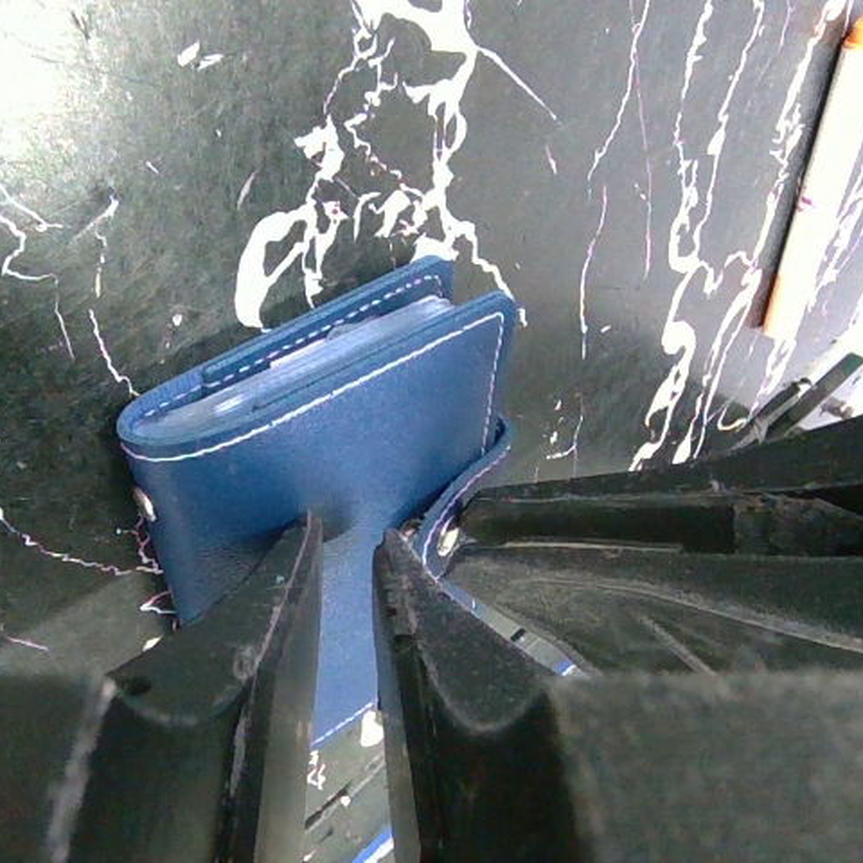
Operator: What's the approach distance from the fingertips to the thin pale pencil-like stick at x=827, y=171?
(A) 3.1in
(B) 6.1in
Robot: B
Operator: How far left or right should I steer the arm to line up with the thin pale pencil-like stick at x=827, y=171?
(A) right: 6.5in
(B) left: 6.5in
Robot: A
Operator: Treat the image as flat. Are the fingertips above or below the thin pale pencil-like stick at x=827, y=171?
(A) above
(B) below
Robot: B
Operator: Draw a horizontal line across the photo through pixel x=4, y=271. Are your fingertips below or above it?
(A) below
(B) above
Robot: A
